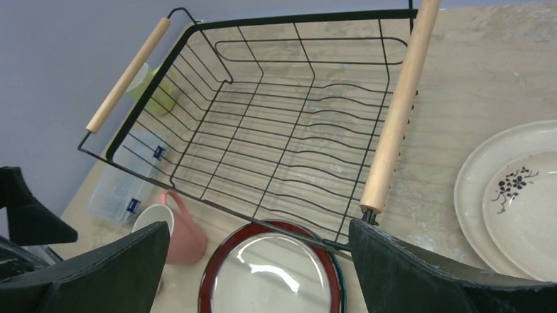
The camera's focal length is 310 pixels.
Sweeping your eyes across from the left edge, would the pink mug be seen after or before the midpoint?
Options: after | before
before
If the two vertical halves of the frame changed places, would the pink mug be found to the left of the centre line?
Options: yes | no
no
